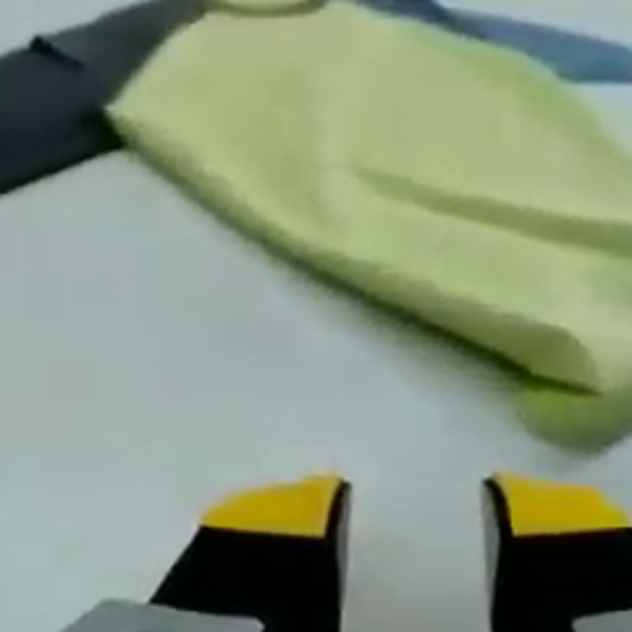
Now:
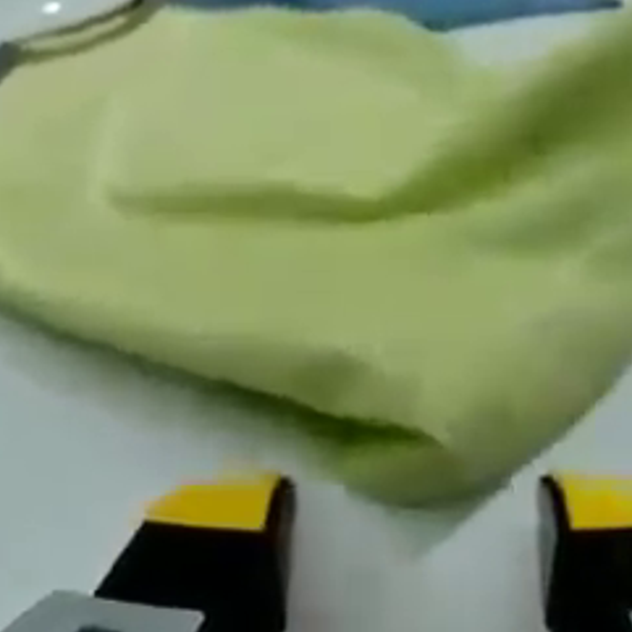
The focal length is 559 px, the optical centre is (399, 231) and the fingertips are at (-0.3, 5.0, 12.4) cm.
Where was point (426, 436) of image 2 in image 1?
[591, 391]
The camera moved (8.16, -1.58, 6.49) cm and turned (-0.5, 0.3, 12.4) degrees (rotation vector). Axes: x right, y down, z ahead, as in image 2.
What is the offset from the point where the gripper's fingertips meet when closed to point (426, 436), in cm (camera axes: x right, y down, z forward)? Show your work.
In image 1: (591, 391)
Lens distortion: too large to triangulate
Estimated depth: about 13.0 cm
Right of the camera: about 0.7 cm
Down from the camera: about 5.0 cm
From the fingertips = (right, down, depth) - fingertips = (0.7, 5.0, 13.0) - (-0.3, 5.0, 12.4) = (1.0, 0.0, 0.6) cm
Between the fingers? maybe
